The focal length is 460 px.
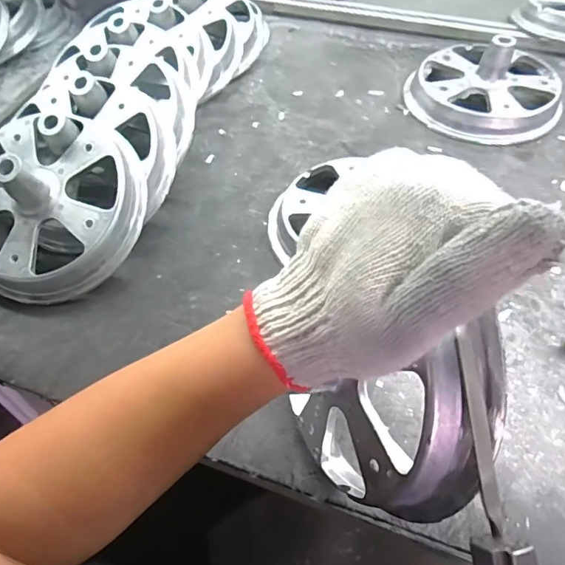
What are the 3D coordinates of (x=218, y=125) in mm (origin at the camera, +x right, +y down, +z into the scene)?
(-97, -212, 679)

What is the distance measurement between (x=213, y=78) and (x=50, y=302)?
0.406 metres

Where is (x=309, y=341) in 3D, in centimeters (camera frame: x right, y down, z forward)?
(1.2, 3.1, 22.1)

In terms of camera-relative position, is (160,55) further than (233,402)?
Yes

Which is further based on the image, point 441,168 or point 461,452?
point 441,168

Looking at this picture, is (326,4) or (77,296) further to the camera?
(326,4)

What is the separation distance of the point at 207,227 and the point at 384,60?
443 mm

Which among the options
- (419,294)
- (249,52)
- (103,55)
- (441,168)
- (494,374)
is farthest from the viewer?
(249,52)

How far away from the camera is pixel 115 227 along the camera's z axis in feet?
1.502

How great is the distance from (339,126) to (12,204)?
43.5 centimetres

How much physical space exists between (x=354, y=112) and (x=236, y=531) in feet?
2.607

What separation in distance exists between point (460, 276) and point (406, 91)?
0.633 m

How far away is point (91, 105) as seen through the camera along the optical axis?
0.529 m

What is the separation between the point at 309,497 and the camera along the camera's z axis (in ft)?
1.163

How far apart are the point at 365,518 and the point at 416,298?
0.248 metres

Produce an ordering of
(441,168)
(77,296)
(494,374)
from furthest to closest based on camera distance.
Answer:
(77,296)
(441,168)
(494,374)

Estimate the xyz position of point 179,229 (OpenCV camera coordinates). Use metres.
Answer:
(-0.125, -0.057, 0.545)

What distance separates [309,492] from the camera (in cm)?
35.5

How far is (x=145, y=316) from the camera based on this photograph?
46.1cm

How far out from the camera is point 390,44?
829 mm

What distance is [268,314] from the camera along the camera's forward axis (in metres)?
0.234

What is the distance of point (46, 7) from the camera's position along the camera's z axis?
0.801m

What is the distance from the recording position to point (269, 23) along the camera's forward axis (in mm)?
864
